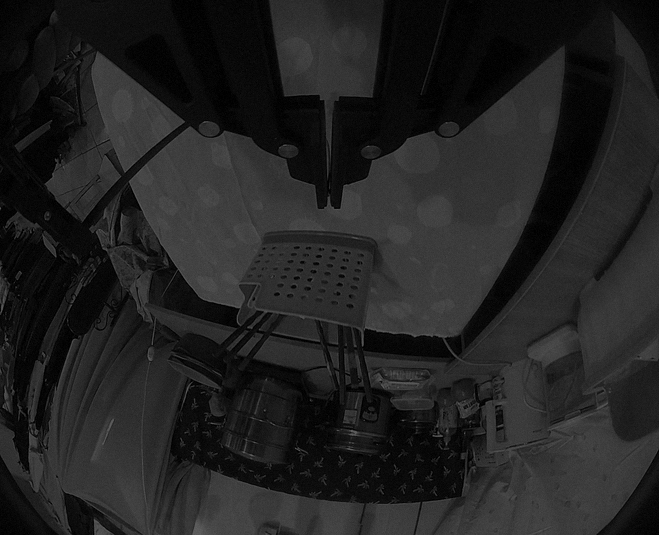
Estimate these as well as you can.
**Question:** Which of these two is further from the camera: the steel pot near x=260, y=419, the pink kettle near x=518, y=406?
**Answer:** the steel pot

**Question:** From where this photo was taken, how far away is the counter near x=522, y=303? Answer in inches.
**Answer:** 13.5 in

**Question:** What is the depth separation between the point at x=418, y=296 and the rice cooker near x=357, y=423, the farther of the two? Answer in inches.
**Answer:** 13.6 in

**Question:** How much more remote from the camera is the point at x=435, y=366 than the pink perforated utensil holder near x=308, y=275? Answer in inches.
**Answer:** 12.3 in

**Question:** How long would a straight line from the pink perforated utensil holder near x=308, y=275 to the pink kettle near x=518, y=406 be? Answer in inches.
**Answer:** 24.6 in

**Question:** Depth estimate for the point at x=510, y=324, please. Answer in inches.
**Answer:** 15.5 in

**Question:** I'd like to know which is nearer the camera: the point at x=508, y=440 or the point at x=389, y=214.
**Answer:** the point at x=389, y=214

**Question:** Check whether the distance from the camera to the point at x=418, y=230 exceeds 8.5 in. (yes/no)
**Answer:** yes

